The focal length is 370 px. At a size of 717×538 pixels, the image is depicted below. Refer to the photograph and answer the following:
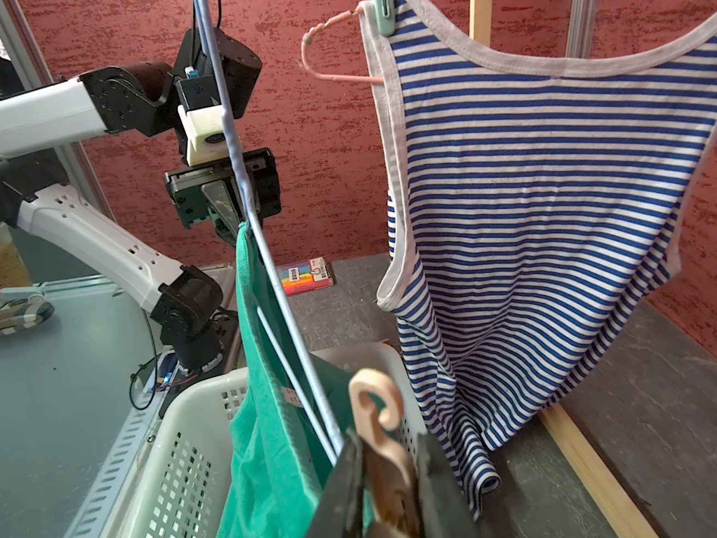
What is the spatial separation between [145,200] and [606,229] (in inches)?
33.26

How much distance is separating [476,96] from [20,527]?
644mm

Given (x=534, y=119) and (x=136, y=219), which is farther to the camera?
(x=136, y=219)

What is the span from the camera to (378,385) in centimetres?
7.9

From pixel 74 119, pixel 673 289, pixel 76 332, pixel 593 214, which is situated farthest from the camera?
pixel 76 332

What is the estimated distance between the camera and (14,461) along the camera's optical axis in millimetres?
528

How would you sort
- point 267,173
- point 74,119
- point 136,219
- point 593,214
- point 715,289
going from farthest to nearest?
point 136,219 > point 715,289 > point 74,119 > point 267,173 > point 593,214

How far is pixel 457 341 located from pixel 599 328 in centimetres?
14.2

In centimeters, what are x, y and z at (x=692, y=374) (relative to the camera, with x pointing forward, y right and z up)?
(47.8, 46.5, -13.7)

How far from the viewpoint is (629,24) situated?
57.6 cm

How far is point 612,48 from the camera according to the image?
62.2cm

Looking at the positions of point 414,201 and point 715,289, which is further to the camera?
point 715,289

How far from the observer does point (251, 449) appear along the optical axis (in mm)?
391

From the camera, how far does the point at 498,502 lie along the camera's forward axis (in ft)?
1.296

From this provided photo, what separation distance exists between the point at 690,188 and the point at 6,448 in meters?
0.858

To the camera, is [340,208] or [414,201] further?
[340,208]

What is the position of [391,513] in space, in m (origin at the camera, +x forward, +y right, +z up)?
(0.071, 0.007, -0.043)

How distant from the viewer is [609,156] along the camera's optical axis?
299mm

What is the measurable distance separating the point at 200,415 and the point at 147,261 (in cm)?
21.6

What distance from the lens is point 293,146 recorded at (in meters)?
0.770

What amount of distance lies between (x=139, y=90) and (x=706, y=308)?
31.19 inches

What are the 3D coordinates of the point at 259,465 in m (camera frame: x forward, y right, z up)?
(0.387, -0.097, -0.184)

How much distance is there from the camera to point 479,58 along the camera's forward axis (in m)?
0.269
